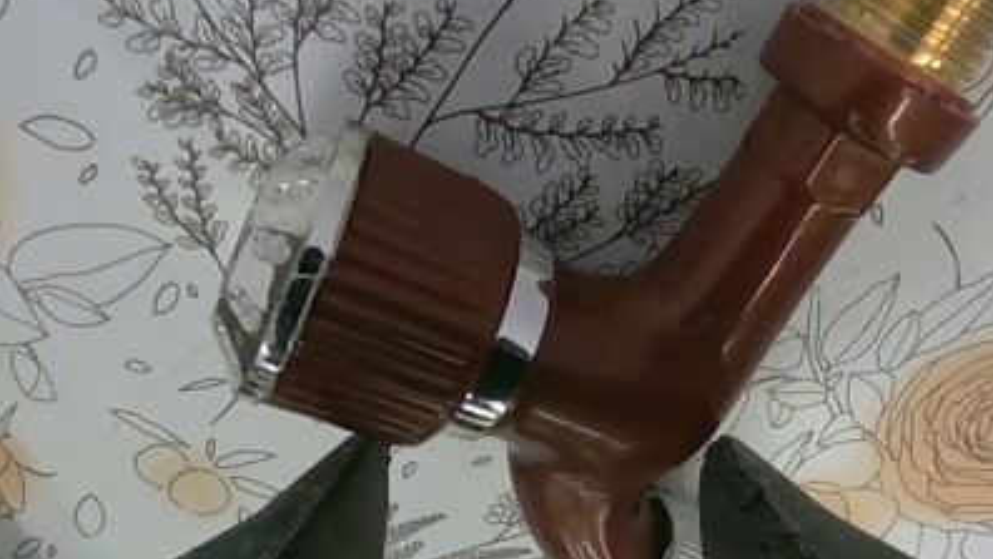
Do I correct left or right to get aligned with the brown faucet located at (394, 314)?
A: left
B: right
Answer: A
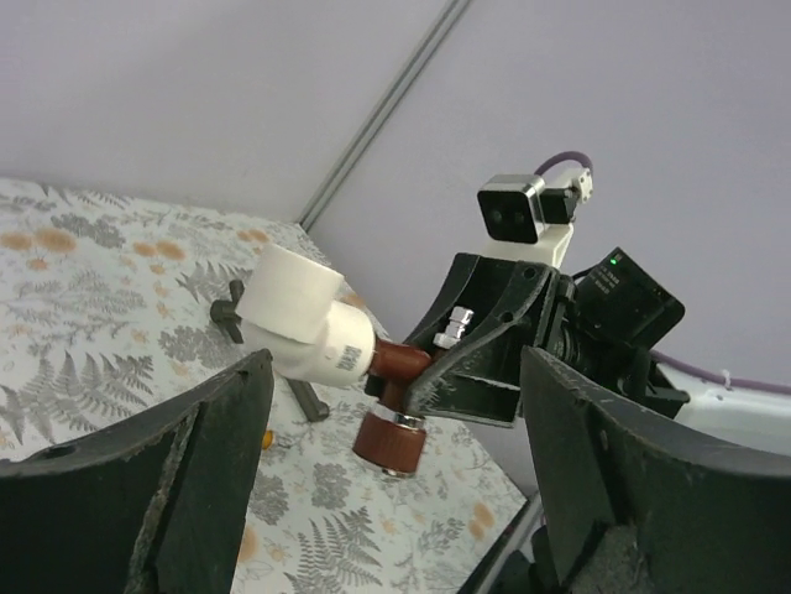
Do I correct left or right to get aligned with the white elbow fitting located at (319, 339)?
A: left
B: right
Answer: A
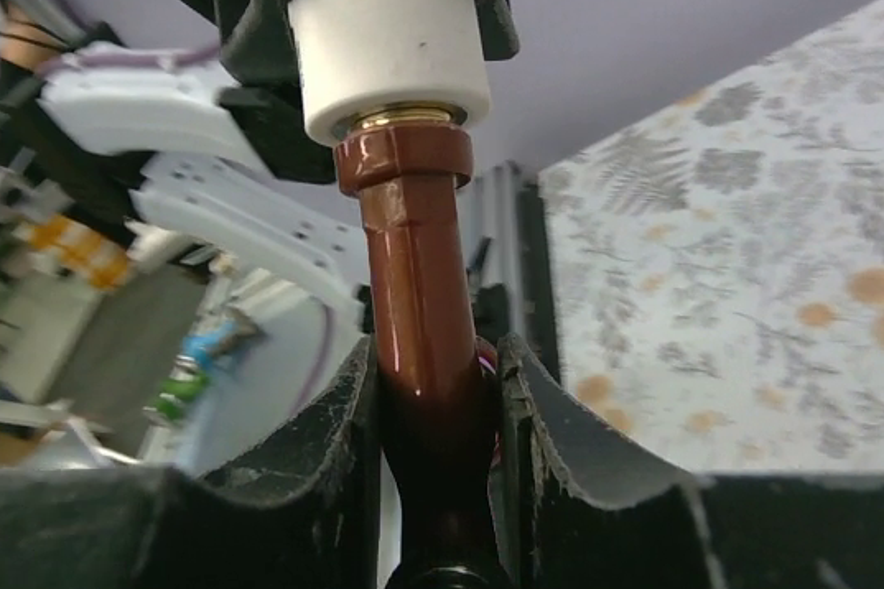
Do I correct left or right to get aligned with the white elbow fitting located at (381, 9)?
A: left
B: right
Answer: A
